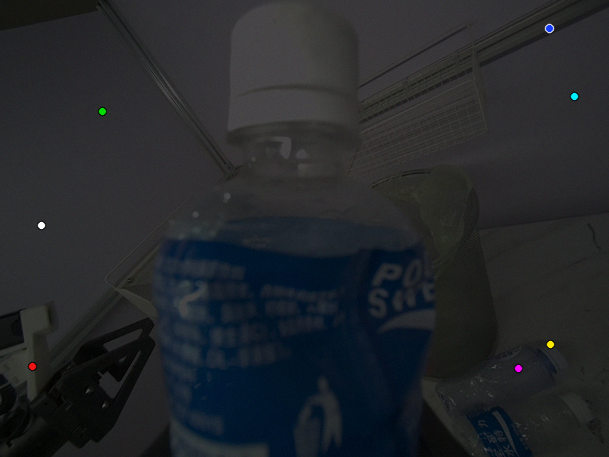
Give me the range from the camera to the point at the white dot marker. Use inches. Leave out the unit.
21.9
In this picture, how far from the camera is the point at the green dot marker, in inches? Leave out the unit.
26.1
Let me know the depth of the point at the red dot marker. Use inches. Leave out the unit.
9.9
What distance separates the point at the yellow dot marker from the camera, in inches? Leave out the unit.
16.9
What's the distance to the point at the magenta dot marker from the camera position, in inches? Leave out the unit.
15.4
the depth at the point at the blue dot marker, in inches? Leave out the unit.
15.3
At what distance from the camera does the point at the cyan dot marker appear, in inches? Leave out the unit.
17.4
